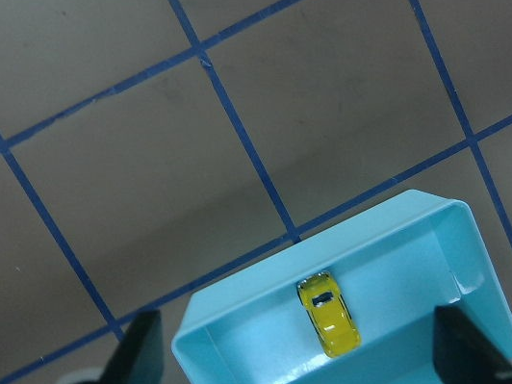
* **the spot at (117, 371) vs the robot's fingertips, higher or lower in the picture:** lower
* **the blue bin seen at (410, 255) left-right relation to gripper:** right
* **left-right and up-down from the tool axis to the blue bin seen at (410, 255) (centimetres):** right 16.7, then down 9.7
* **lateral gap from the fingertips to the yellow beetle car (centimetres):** right 5.4
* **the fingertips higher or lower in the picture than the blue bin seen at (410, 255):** lower
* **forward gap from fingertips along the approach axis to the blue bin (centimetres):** 37.5
